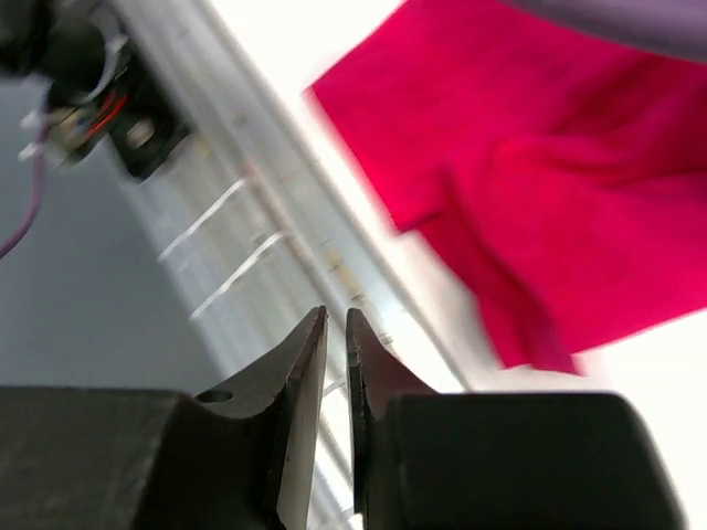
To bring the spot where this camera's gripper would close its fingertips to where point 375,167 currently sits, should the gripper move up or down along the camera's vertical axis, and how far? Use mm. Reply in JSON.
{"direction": "up", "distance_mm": 77}

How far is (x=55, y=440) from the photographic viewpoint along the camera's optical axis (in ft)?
0.10

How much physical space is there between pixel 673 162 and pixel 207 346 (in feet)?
0.95

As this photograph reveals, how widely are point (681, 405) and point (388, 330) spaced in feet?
0.47

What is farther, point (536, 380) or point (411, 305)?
point (411, 305)

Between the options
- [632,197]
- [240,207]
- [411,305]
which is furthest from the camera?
[240,207]

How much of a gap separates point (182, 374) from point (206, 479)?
11.91 inches

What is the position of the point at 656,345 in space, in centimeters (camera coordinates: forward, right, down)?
(19.7, 14.0, 3.4)

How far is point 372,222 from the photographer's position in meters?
0.26

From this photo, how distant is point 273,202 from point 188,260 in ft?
0.27

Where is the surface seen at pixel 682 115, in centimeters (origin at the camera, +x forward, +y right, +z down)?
(18.5, 14.2, -6.8)

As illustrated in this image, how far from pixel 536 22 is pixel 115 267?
338 millimetres

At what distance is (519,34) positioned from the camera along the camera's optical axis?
219 mm

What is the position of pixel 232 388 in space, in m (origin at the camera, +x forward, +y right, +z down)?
(0.081, -0.023, 0.022)

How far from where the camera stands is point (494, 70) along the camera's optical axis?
22.3 cm

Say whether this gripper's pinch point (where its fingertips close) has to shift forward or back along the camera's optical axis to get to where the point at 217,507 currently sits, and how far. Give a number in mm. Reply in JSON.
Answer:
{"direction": "back", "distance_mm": 104}

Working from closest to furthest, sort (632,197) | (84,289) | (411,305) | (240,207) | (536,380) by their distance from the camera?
(632,197), (536,380), (411,305), (240,207), (84,289)

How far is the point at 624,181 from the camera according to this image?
0.651ft

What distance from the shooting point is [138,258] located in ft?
1.11

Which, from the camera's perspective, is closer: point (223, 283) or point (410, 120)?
point (410, 120)

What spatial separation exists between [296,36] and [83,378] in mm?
321

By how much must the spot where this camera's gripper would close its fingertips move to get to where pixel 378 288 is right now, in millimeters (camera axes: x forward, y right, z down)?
(108, 21, -6)

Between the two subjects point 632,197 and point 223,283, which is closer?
point 632,197

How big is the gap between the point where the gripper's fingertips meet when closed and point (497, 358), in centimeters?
11.4

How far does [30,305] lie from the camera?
1.288 feet

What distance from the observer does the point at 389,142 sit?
24.5cm

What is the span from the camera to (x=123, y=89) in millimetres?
333
